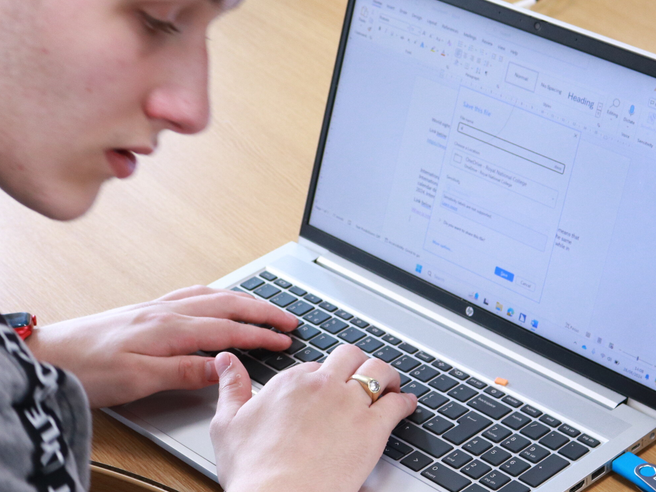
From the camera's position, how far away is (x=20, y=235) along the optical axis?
106 cm

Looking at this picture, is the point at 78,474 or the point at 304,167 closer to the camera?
the point at 78,474

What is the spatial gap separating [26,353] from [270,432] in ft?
0.76

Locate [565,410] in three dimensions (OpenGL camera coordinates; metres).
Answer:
(0.17, -0.12, -0.83)

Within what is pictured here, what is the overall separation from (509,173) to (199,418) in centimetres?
30

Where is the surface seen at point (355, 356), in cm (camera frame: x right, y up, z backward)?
(2, -8, -84)

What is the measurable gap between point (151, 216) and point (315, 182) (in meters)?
0.18

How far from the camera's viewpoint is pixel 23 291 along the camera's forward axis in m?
1.00

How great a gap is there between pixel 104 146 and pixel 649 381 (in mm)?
422

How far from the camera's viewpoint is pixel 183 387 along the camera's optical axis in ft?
2.81

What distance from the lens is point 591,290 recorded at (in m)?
0.84

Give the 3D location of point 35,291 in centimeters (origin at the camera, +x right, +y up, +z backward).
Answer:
(-25, -4, -100)

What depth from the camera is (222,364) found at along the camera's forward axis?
0.85 metres

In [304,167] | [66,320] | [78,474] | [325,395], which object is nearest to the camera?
[78,474]

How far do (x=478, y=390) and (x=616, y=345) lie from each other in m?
0.11

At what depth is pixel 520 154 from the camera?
858 millimetres

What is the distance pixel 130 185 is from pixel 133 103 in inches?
19.4

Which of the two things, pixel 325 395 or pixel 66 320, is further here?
pixel 66 320

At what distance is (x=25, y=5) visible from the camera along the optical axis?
1.94 feet

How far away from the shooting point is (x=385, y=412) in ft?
2.63

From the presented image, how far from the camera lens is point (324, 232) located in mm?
1000

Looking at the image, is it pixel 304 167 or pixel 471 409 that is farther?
pixel 304 167

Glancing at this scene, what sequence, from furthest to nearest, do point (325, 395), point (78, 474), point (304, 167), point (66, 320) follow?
point (304, 167)
point (66, 320)
point (325, 395)
point (78, 474)
